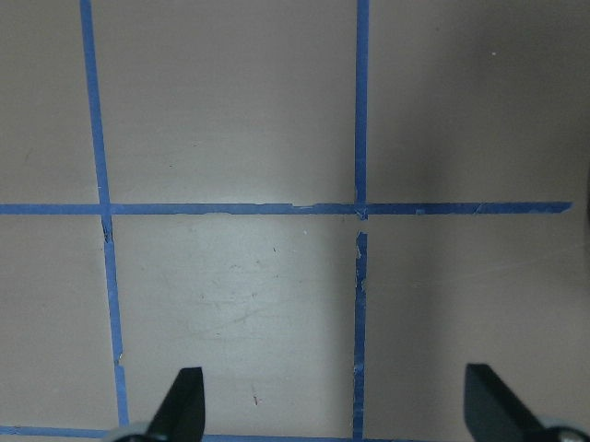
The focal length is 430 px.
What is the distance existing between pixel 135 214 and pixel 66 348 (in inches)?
6.31

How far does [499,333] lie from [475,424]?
0.986ft

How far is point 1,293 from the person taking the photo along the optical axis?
0.421m

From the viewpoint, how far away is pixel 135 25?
0.368m

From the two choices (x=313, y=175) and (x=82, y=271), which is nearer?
(x=313, y=175)

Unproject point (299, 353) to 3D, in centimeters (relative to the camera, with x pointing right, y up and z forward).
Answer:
(0.0, -13.0, 41.7)

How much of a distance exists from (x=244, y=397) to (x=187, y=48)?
336mm

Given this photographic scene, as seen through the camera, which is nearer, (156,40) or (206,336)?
(156,40)

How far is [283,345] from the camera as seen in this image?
0.416 m

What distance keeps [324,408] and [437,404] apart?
112mm

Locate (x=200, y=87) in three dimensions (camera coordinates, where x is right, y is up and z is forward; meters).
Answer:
(-0.087, 0.117, 0.375)

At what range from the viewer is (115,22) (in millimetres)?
369

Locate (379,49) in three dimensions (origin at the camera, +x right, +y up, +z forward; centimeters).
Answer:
(6.8, 14.5, 36.2)

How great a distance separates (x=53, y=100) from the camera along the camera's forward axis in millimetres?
384

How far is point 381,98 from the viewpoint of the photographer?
37.0cm

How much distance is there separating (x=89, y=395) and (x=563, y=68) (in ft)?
1.778

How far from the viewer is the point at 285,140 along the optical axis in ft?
1.247

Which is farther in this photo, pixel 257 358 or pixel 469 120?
pixel 257 358

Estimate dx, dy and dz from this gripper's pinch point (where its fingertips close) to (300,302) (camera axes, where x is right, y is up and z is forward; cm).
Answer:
(-1.1, -2.0, 24.7)

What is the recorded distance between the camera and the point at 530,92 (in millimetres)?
363

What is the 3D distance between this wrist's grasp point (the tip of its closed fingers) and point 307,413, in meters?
0.301

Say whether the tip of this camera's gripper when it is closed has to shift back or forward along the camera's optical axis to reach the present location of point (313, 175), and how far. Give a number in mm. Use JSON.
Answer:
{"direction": "forward", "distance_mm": 224}

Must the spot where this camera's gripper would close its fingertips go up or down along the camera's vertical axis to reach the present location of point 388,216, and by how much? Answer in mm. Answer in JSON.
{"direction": "up", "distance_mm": 62}

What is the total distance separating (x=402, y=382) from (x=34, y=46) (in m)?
0.461

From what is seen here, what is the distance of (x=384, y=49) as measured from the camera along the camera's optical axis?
36.2 centimetres
